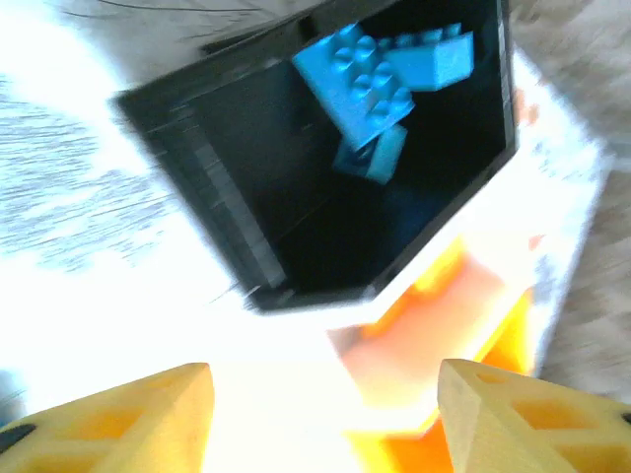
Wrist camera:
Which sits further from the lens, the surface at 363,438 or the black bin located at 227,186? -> the surface at 363,438
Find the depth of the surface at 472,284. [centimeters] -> ~30.8 centimeters
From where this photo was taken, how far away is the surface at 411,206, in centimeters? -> ~21.1 centimeters
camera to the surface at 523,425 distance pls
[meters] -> ~0.061 meters
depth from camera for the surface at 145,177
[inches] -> ~7.0 inches
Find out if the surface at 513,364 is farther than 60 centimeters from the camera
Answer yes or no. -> no
